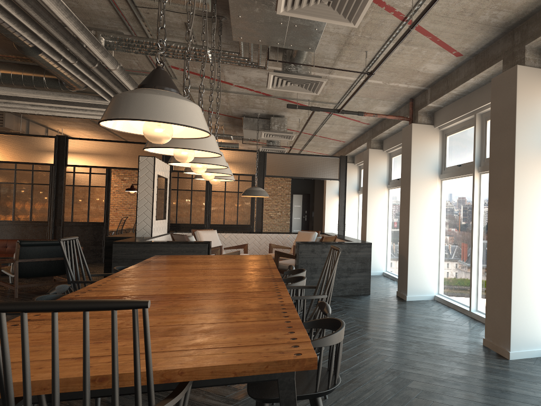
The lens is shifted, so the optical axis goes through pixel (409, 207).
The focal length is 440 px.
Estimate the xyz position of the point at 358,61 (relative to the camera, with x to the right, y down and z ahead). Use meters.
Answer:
(-0.61, -1.75, 5.25)

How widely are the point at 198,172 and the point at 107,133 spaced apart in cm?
1008

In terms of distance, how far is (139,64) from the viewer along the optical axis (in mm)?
5571

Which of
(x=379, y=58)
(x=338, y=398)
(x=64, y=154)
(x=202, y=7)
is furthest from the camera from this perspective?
(x=64, y=154)

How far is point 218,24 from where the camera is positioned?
433cm

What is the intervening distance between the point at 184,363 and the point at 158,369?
0.24 ft

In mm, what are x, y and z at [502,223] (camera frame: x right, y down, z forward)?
(876, 155, 4148)

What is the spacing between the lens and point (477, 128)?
5.67m

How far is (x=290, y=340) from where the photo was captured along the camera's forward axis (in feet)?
5.37

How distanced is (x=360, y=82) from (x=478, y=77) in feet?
5.98

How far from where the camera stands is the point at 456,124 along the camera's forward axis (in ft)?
20.8

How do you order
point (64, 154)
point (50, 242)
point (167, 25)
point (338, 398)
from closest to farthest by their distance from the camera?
point (338, 398), point (167, 25), point (50, 242), point (64, 154)

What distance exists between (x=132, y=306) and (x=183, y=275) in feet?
7.47

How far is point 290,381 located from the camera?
5.42ft

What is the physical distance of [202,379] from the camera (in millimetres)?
1335

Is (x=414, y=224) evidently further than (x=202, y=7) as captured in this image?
Yes

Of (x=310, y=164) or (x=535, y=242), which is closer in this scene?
(x=535, y=242)

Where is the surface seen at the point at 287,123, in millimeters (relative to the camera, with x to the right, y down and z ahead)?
(-2326, -1587, 8309)

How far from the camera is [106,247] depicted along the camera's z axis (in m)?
6.81

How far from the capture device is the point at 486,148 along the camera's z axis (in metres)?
5.60

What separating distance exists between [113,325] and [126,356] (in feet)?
1.23

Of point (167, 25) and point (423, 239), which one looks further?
point (423, 239)

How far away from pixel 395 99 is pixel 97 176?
7.84m
